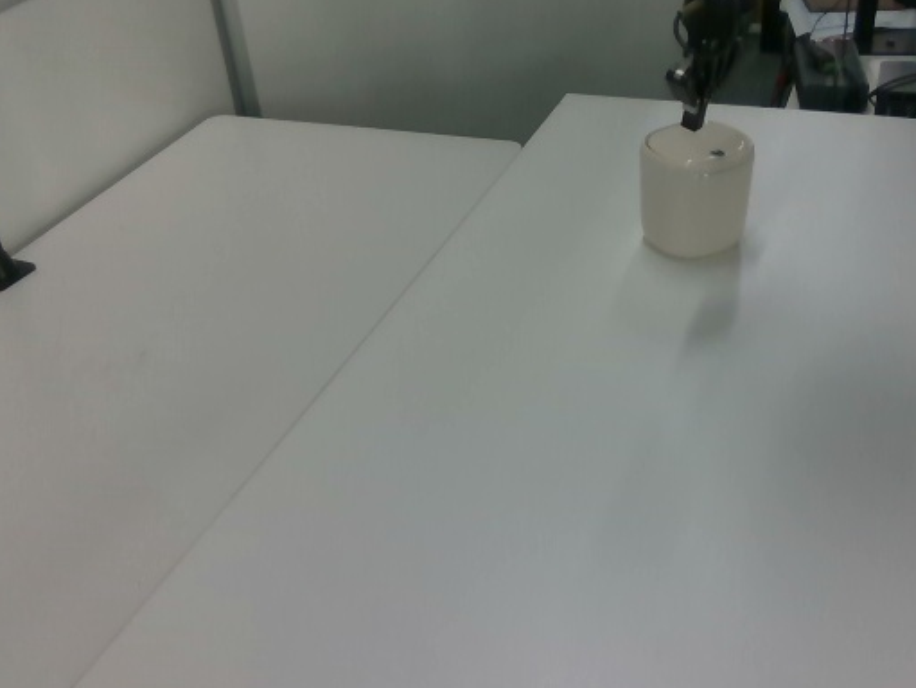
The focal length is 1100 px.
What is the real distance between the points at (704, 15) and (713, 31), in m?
0.020
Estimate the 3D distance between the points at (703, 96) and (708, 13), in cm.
10.8
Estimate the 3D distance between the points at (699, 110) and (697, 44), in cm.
9.8
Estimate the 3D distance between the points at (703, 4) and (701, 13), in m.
0.009
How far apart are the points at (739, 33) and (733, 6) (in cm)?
3.5
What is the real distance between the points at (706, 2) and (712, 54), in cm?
6.0
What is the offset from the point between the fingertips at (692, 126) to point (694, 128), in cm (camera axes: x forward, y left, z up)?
-1.1, 0.0, -0.5
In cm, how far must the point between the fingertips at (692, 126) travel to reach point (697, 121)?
1.9
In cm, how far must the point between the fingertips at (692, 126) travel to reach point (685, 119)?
2.1
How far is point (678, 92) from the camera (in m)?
1.203
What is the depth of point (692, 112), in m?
1.245
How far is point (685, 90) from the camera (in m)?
1.185
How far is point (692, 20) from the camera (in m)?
1.154
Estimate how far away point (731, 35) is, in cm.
115.2
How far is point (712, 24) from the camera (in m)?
1.143
